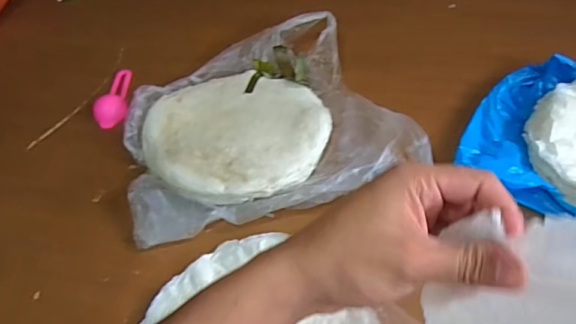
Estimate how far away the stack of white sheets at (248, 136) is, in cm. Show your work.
Edge pixels: (144, 161), (332, 117)
Real size parallel to the image plane ≈ 22.5 cm
Size in pixels = √((332 - 144)² + (161 - 117)²) = 193 px
Focal length ≈ 480 px
Distance = focal length × real size / size in pixels = 480 × 22.5 / 193 = 56.0 cm
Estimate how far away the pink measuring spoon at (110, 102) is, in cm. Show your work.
Edge pixels: (132, 73), (96, 122)
Real size parallel to the image plane ≈ 8.2 cm
Size in pixels = √((132 - 96)² + (122 - 73)²) = 61 px
Distance = focal length × real size / size in pixels = 480 × 8.2 / 61 = 64.5 cm
